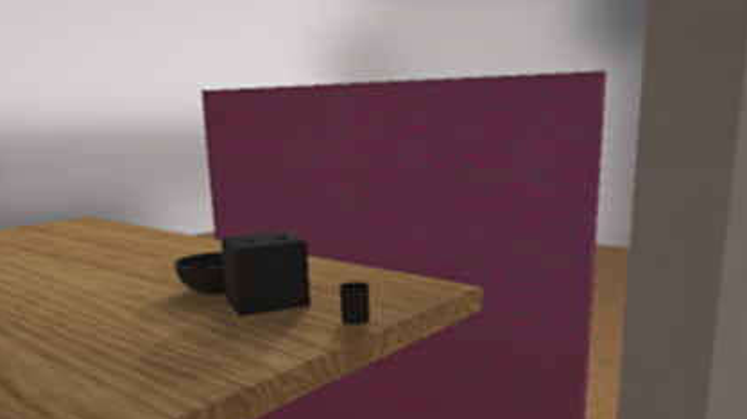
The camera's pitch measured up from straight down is 81 degrees.
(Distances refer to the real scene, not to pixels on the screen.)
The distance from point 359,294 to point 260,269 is 4.6 inches.
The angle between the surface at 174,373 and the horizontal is 0 degrees.
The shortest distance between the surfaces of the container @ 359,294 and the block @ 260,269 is 2.4 inches.
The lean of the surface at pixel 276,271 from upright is 0 degrees.
